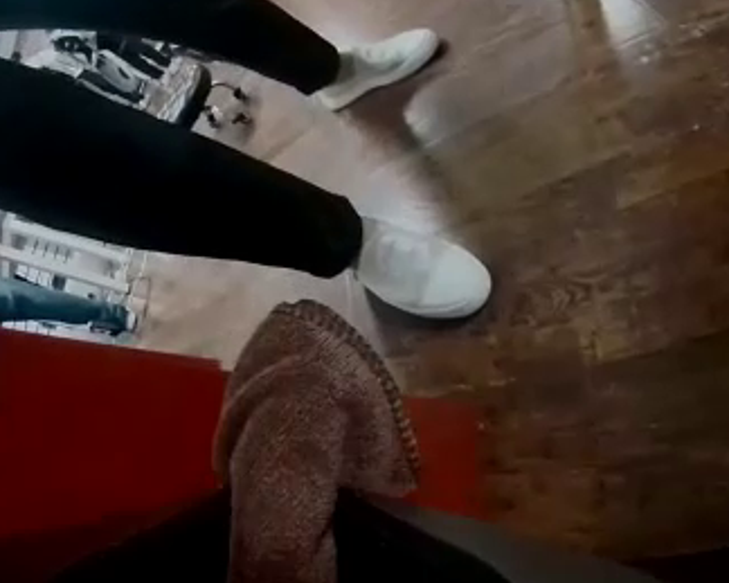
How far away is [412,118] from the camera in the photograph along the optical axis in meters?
0.559

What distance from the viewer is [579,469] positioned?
294 millimetres

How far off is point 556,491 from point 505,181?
36.1cm

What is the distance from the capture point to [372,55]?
1.928 ft

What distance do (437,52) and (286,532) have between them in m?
0.697

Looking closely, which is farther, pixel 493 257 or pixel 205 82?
pixel 205 82

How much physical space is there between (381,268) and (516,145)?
24.2 centimetres

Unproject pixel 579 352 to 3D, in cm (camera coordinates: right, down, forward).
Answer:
(22.1, 5.6, 32.8)

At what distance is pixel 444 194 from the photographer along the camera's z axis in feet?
1.594

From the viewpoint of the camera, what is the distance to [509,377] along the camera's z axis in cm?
36.7

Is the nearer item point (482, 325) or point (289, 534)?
point (289, 534)

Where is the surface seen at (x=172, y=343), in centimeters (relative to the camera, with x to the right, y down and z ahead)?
(-66.0, 16.9, 103.9)

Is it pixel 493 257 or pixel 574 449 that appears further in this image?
pixel 493 257

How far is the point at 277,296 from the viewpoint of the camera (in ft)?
2.270

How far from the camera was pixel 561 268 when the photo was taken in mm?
360

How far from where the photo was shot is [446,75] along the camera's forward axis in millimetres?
528

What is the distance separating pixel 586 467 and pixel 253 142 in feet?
3.369

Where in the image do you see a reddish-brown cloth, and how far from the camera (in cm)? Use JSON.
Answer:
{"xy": [309, 410], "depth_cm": 9.4}
